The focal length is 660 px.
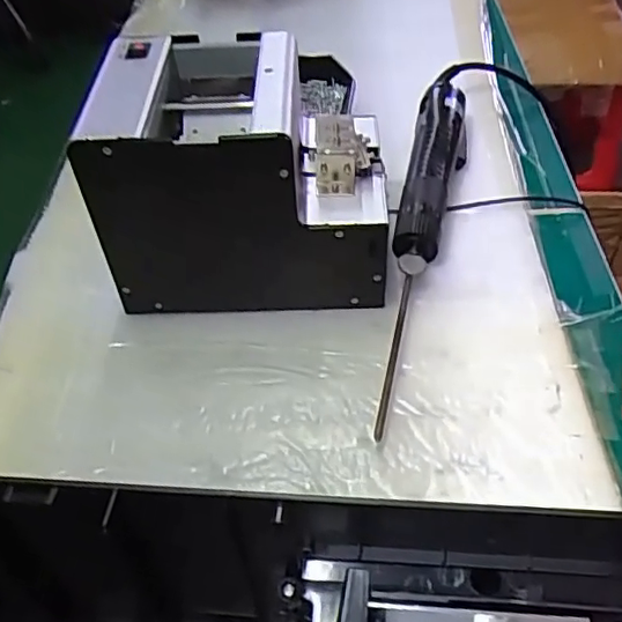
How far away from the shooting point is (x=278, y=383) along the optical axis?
1.370 ft

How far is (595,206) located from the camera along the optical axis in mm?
1081

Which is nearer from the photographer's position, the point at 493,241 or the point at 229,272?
the point at 229,272

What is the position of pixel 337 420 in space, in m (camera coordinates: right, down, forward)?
(0.016, 0.065, 0.395)

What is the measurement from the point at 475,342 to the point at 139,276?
22.3cm

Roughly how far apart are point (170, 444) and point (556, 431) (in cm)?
22.5

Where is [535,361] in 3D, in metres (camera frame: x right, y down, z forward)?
(0.141, 0.032, 0.415)

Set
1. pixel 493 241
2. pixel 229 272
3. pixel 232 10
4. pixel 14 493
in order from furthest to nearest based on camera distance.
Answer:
pixel 232 10 → pixel 493 241 → pixel 229 272 → pixel 14 493

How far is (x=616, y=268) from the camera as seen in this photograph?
4.077 ft

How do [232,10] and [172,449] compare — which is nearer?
[172,449]

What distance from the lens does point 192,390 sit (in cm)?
41.9

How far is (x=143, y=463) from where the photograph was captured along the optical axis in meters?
0.382

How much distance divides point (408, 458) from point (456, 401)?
0.161ft

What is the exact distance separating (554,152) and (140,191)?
0.372m

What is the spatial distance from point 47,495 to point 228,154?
21.0 cm

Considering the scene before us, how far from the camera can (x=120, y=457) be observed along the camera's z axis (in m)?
0.386

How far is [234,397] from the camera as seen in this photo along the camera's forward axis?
0.411 m

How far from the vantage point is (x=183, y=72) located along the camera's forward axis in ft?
1.489

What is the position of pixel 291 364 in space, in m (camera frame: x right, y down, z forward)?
(-0.012, 0.035, 0.426)

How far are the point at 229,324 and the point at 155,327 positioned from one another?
0.051 meters

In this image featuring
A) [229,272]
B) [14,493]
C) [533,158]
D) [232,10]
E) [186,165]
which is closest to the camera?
[14,493]

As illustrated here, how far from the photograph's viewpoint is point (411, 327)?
0.439 m

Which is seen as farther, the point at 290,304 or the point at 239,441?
the point at 290,304
